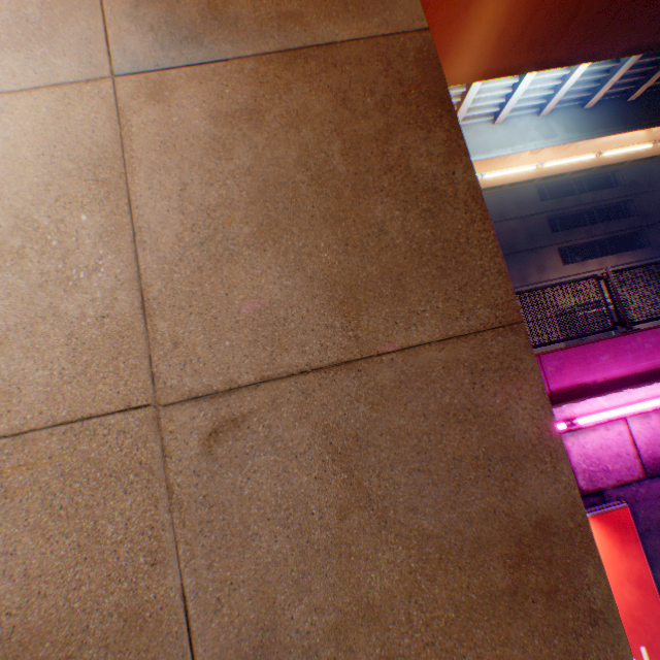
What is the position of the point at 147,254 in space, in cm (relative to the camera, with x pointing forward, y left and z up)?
(137, 75, 31)

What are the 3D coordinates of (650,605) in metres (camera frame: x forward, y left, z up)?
(4.99, -4.84, -4.17)

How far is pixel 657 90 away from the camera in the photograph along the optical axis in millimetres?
12398

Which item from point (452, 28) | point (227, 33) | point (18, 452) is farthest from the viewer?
point (452, 28)

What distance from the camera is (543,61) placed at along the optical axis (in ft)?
26.4

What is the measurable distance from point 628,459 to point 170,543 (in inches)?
279

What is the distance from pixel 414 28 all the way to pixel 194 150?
122 cm

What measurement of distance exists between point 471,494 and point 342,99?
1780mm

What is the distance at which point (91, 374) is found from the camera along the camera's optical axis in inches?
50.3

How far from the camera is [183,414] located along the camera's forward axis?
127 centimetres

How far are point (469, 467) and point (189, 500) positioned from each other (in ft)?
3.49

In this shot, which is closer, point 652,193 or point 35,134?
point 35,134

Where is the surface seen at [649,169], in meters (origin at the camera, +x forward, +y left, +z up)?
(30.27, -29.27, 14.71)

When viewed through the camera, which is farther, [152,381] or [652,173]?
[652,173]

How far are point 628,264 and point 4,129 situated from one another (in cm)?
3882

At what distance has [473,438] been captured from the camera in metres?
1.29

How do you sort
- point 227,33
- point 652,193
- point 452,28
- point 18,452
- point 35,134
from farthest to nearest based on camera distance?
point 652,193, point 452,28, point 227,33, point 35,134, point 18,452

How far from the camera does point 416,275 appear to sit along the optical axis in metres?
1.40

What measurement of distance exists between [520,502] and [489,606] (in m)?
0.38

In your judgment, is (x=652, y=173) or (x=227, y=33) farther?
(x=652, y=173)

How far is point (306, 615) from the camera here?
3.84 ft

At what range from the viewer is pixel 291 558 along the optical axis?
1.20 metres

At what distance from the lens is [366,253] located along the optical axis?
1.40 meters
